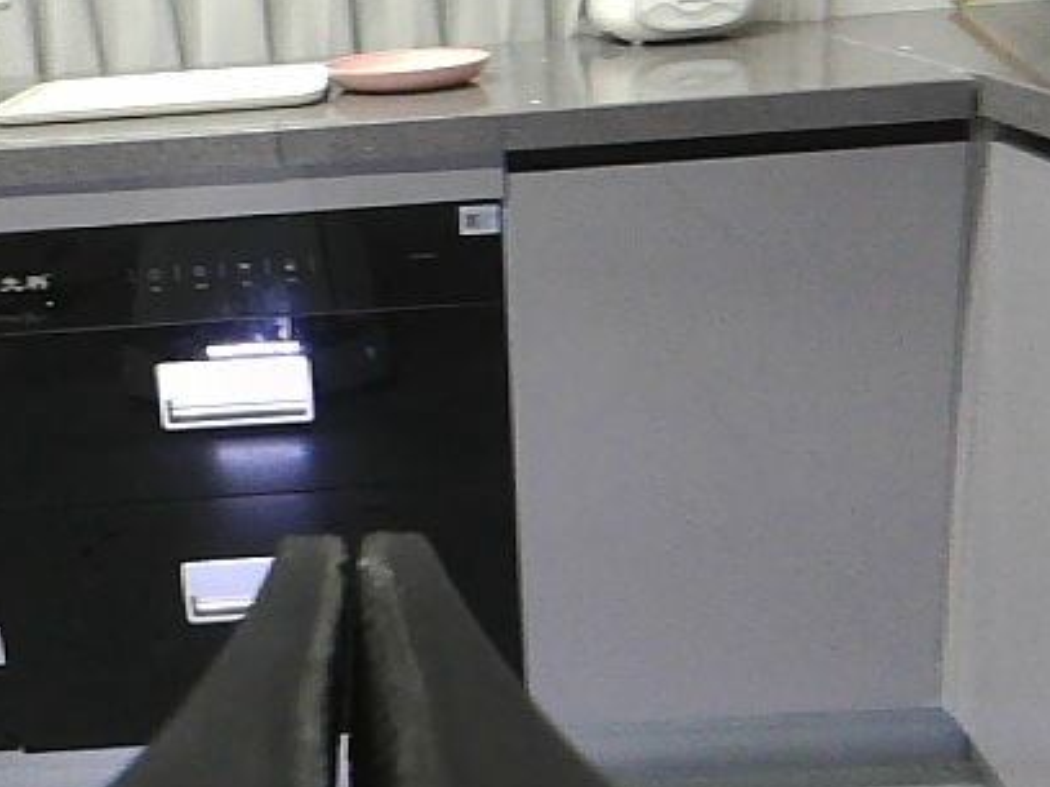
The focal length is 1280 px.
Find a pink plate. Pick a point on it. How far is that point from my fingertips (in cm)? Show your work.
Where the fingertips would meet: at (352, 632), depth: about 12.0 cm
Pink plate: at (421, 68), depth: about 140.9 cm
Ahead = object depth - fingertip depth = 140.9 - 12.0 = 128.9 cm
Right of the fingertips: about 7.7 cm
Down from the fingertips: about -30.0 cm
Straight-line distance = sqrt(ahead^2 + right^2 + down^2) = sqrt(128.9^2 + 7.7^2 + (-30.0)^2) = 132.6 cm
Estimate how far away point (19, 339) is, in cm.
135.4
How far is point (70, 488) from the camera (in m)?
1.41
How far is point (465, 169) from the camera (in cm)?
128.8
